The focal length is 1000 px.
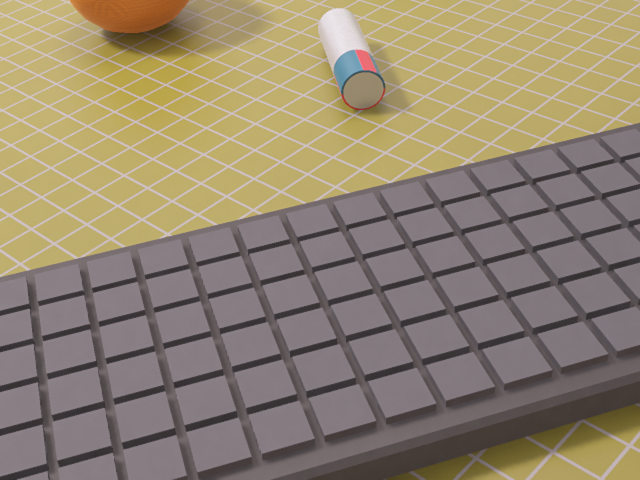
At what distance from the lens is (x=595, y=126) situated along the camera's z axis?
44.3cm

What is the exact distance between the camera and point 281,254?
1.180ft

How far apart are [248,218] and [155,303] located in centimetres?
5.8

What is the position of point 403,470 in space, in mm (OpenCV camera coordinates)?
(25, 68, 295)

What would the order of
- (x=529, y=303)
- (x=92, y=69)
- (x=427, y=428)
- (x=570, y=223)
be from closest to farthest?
(x=427, y=428) < (x=529, y=303) < (x=570, y=223) < (x=92, y=69)

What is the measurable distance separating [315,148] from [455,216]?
9.8cm

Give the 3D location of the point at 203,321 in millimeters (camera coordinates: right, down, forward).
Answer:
(-39, 27, 334)

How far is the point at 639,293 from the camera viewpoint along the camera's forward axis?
0.328 meters

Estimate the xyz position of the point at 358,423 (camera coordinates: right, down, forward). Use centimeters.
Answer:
(1.1, 5.4, 29.3)

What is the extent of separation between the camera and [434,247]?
14.01 inches

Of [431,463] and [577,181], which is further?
[577,181]

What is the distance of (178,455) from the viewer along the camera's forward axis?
28.9 centimetres

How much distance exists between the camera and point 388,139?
448mm

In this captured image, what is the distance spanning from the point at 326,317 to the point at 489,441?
6.8 cm

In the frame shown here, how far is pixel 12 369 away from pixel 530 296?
0.171 metres

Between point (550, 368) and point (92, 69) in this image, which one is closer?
point (550, 368)

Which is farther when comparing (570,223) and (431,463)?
(570,223)

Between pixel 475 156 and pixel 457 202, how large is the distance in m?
0.061

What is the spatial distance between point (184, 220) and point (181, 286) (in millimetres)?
66

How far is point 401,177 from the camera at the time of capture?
0.423 metres

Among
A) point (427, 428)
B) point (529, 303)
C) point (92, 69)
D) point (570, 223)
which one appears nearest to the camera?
point (427, 428)

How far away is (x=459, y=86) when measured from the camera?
481 millimetres

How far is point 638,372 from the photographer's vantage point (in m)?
0.305
